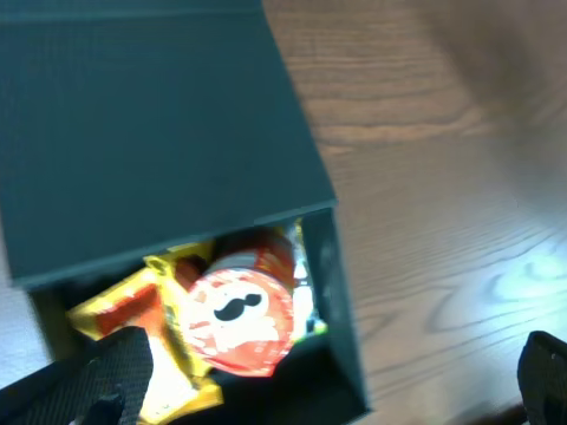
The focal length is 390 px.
Operator: If the image were mistakenly rotated a full 360 degrees, which side of centre would the lid at pixel column 155, row 155 land on, left or right?
A. right
B. left
Robot: B
Operator: Pushing it toward the image centre, which direction does the lid at pixel column 155, row 155 go: left or right?
A. left
B. right
Robot: B
